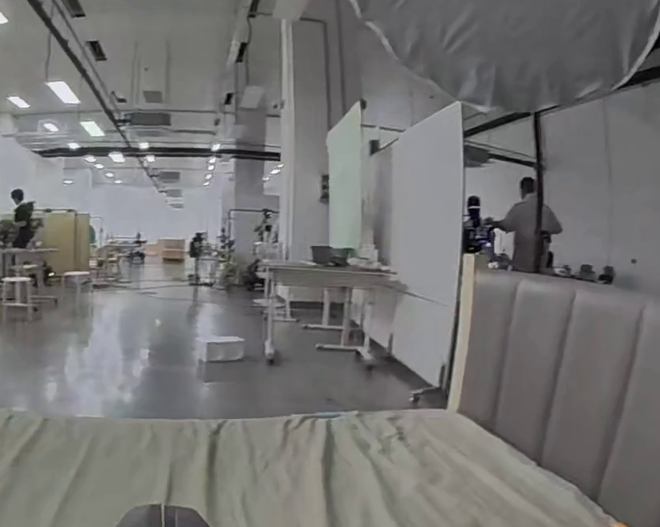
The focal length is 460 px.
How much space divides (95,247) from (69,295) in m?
1.057

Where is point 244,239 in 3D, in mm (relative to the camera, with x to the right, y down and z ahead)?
(-1339, -395, 7205)

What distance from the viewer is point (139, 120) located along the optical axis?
7183 mm

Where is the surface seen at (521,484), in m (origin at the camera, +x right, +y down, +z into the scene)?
(0.371, 0.367, 0.729)

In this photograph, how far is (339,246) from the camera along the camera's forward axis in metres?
4.391

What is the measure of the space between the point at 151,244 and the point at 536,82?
647.5cm

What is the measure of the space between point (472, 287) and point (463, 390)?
0.244 metres

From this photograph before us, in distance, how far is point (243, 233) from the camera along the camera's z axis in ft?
23.638

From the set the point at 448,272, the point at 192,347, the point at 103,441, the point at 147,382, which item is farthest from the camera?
the point at 192,347

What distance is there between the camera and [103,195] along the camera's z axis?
664.1cm

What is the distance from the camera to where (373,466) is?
777mm

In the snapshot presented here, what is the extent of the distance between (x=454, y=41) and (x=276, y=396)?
2085 millimetres

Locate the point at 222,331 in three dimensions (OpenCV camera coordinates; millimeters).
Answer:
(-1036, 668, 4322)

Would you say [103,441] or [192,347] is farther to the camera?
[192,347]

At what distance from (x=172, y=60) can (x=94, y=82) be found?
145.8cm

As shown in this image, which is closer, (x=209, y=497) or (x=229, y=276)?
(x=209, y=497)

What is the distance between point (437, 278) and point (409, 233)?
587 millimetres

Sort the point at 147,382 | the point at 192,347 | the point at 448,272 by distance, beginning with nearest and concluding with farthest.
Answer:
the point at 147,382
the point at 448,272
the point at 192,347

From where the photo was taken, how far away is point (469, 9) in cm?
103.7

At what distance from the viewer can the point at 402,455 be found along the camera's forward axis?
0.836 m

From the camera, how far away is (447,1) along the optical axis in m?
1.043

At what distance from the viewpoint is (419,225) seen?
329.0 centimetres

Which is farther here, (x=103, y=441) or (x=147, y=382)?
(x=147, y=382)
